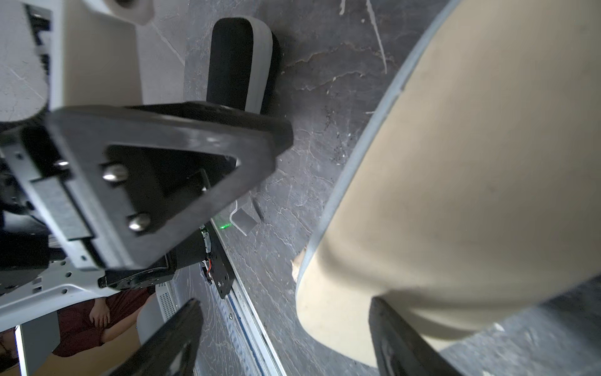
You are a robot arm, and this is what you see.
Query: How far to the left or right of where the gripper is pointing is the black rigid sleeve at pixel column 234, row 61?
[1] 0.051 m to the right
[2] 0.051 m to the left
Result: 2
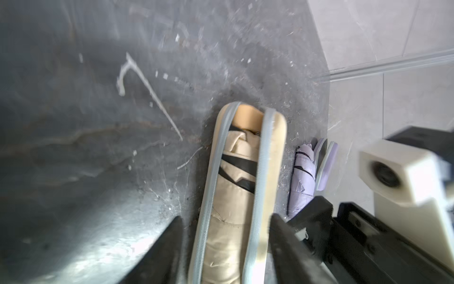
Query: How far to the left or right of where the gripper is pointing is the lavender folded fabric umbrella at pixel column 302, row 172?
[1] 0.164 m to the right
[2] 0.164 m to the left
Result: 1
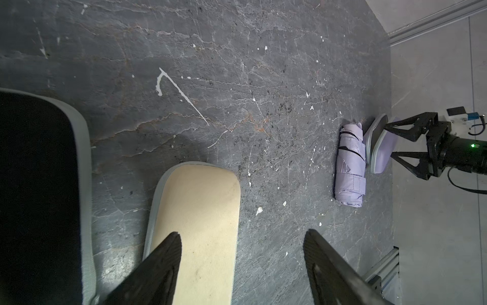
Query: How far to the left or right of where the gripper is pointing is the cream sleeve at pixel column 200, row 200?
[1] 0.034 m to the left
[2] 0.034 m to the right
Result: 1
